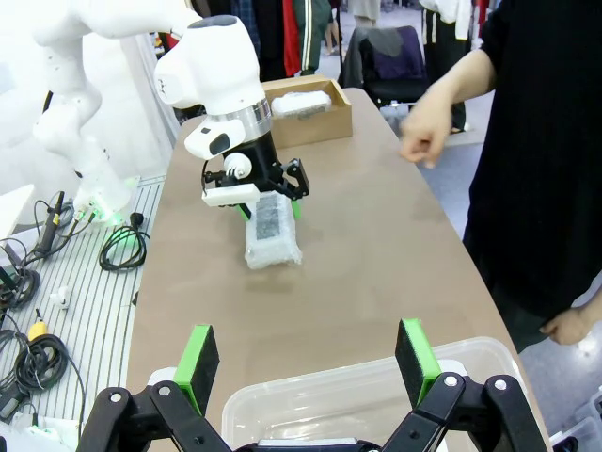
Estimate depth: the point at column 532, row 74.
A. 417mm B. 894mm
A

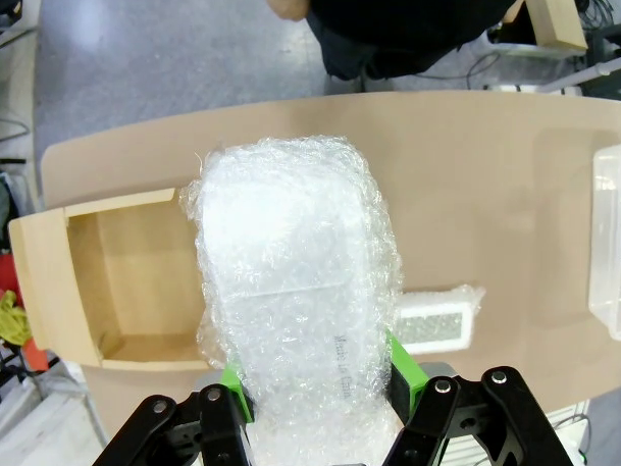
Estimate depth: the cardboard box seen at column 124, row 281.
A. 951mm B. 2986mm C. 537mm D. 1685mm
C

